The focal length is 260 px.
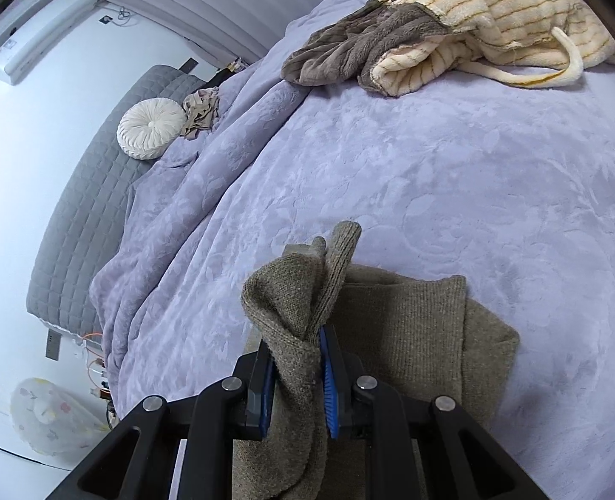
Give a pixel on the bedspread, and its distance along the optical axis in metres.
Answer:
[430, 168], 0.218 metres

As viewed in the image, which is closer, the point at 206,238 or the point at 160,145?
the point at 206,238

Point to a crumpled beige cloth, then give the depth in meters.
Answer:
(202, 113), 0.967 meters

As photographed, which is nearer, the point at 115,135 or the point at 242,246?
the point at 242,246

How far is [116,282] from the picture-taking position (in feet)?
2.37

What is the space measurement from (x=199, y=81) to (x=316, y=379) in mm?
1807

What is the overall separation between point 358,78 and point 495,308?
0.36 metres

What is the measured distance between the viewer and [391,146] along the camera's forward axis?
26.6cm

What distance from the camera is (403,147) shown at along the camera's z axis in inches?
9.89

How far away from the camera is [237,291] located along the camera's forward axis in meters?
0.36

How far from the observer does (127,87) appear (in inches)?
46.41

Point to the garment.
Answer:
(290, 313)

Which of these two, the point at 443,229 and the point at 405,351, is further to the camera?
the point at 443,229

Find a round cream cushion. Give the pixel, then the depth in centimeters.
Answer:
(150, 129), 102.6 centimeters

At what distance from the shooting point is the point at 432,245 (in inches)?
7.81

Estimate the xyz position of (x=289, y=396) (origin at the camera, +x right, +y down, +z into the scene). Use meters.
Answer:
(-0.007, 0.059, 0.094)

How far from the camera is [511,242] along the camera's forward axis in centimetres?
15.1

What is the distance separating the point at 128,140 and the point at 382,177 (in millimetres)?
1271

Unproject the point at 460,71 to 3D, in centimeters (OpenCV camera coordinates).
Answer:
(20.4, -23.9, 24.1)

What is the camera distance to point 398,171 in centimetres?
24.6

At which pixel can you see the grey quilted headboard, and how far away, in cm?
(91, 215), 93.4 cm

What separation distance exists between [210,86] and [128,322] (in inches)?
49.41
